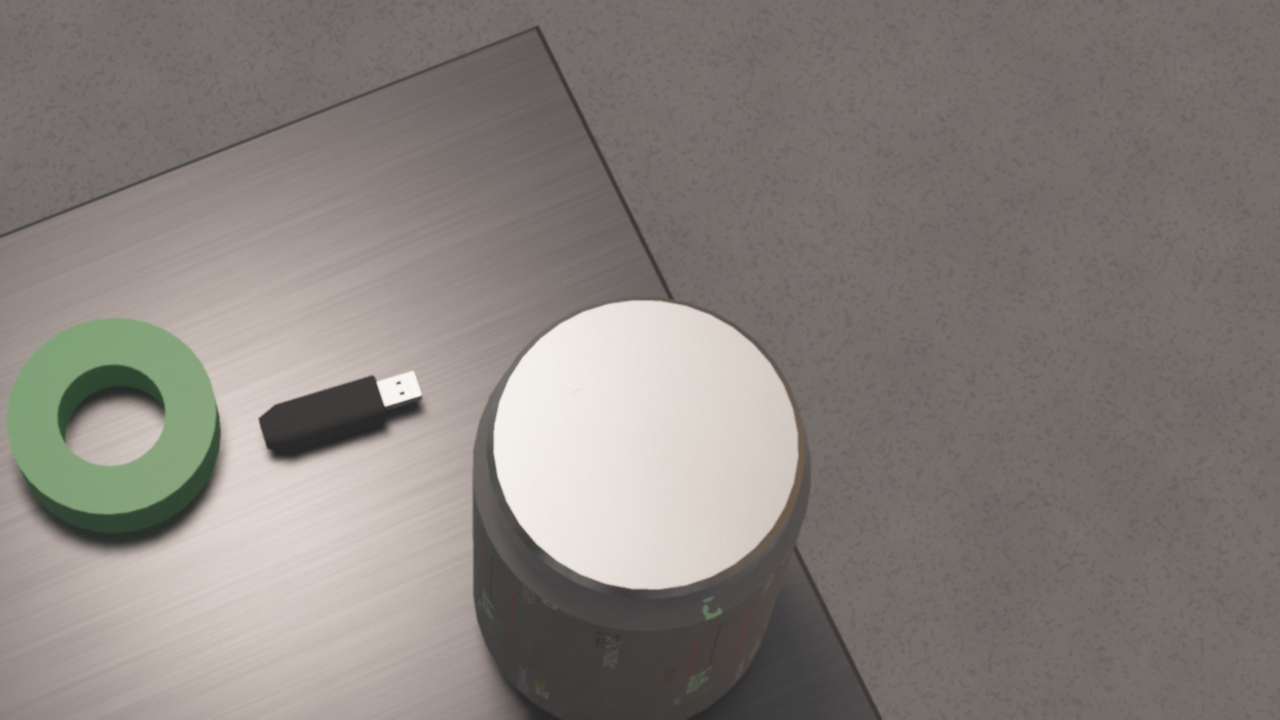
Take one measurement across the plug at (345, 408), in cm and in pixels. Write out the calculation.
Physical size ≈ 4.9 cm
Edges: (262, 433), (419, 386)
Apparent size = √((419 - 262)² + (433 - 386)²) = 164 px
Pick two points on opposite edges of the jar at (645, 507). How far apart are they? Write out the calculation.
Physical size ≈ 8.7 cm
Edges: (473, 507), (806, 507)
Apparent size = 806 - 473 = 333 px
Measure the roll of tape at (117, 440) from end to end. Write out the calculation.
Physical size ≈ 6.5 cm
Edges: (85, 322), (142, 528)
Apparent size = √((142 - 85)² + (528 - 322)²) = 214 px
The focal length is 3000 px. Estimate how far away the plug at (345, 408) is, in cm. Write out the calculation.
Depth = focal length × physical size / apparent size = 3000 × 4.9 / 164 = 89.6 cm
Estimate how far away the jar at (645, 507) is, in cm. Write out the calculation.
Depth = focal length × physical size / apparent size = 3000 × 8.7 / 333 = 78.4 cm
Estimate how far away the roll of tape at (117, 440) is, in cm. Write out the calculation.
Depth = focal length × physical size / apparent size = 3000 × 6.5 / 214 = 91.1 cm
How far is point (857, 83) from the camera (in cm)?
181.9
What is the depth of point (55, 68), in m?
1.795
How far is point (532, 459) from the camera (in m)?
0.767
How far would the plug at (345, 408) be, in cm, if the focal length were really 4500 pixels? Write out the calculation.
Depth = focal length × physical size / apparent size = 4500 × 4.9 / 164 = 134.5 cm
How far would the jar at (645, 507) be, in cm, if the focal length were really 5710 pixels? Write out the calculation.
Depth = focal length × physical size / apparent size = 5710 × 8.7 / 333 = 149.2 cm
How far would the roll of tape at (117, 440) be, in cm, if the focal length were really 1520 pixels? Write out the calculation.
Depth = focal length × physical size / apparent size = 1520 × 6.5 / 214 = 46.2 cm
